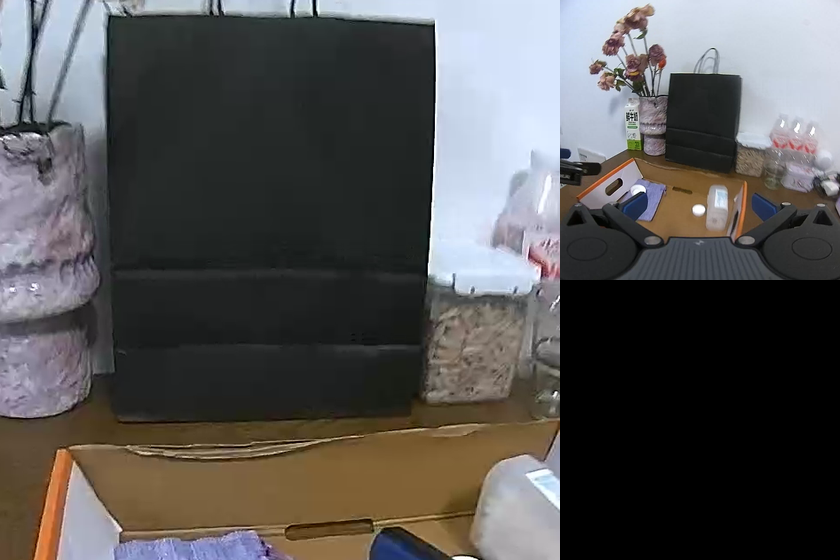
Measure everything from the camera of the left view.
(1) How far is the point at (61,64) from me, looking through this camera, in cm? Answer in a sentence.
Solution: The estimated depth of the point at (61,64) from the camera is 54.9cm.
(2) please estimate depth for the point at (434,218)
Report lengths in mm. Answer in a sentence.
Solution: Along the camera's viewing axis, the point at (434,218) is 653mm out.
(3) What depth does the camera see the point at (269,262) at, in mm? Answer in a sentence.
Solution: From the viewpoint of this photo, the point at (269,262) is 523mm away.
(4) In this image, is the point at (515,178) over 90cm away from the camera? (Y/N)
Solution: N
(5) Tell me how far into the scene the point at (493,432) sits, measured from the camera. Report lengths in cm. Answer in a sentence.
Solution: The distance between the lens and the point at (493,432) is 40.8cm.
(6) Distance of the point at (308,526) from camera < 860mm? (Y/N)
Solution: Y
